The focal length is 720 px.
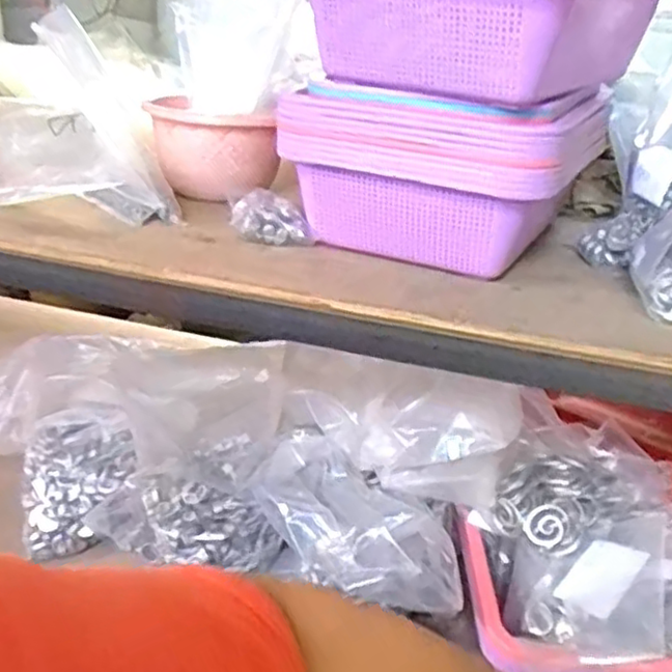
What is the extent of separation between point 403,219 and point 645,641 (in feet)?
1.216

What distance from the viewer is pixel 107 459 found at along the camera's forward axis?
2.668 feet

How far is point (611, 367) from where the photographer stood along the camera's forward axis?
46.0 cm

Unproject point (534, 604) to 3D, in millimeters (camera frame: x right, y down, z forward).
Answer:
(169, 228, 611)

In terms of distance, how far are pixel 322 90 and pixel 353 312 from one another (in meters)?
0.179

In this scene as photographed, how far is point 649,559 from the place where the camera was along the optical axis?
1.927 ft

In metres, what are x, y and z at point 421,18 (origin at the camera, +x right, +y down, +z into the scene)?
(0.057, -0.213, 0.482)

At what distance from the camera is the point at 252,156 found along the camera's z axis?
72.1cm

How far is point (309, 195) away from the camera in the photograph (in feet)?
1.906

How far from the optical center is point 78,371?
0.861 meters

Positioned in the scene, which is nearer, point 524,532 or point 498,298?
point 498,298

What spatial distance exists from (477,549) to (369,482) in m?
0.123

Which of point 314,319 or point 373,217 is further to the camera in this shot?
point 373,217

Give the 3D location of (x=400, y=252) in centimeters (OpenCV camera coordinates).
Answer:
(5.3, -6.9, 59.1)

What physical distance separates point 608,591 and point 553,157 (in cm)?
34.8

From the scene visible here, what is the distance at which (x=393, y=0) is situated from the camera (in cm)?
48.1

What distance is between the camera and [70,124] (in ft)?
2.283

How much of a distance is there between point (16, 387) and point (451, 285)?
60.0 cm

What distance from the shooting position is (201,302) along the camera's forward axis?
53.9cm

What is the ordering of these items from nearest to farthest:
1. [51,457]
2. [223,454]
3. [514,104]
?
1. [514,104]
2. [223,454]
3. [51,457]

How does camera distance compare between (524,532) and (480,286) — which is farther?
(524,532)

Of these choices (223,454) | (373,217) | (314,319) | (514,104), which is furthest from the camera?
(223,454)

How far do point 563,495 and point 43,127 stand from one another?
62.3 cm
